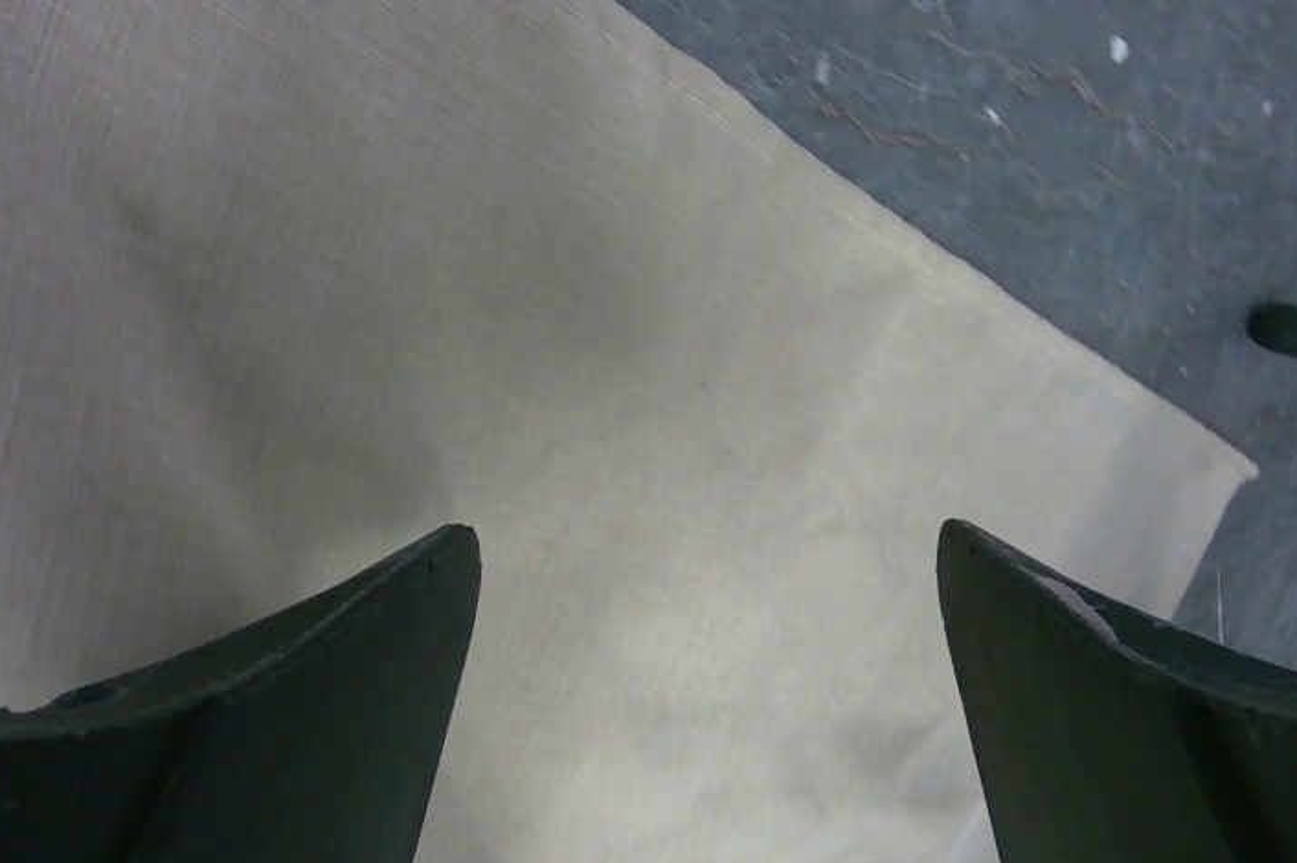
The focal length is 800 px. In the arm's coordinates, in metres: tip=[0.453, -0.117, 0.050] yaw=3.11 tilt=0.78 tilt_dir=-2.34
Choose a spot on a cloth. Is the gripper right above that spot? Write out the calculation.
Cloth: at (390, 265)
Going straight down, the gripper lands at: (615, 483)
Error right in the image ≈ -0.042 m
Error up in the image ≈ 0.052 m
Image right, in the arm's axes = (cos(yaw), sin(yaw)) = (cos(3.11), sin(3.11)) = (-1.000, 0.032)
Image up, in the arm's axes = (-sin(yaw), cos(yaw)) = (-0.032, -1.000)
Move = error right * image right + error up * image up = -0.042 * (-1.000, 0.032) + 0.052 * (-0.032, -1.000) = (0.040, -0.053) m
Goal = tip + move = (0.453, -0.117) + (0.040, -0.053) = (0.493, -0.170) m
Length of the move = sqrt(0.040^2 + (-0.053)^2) = 0.066 m
Lined up (within 0.02 m)? 0.066 >= 0.02, so no
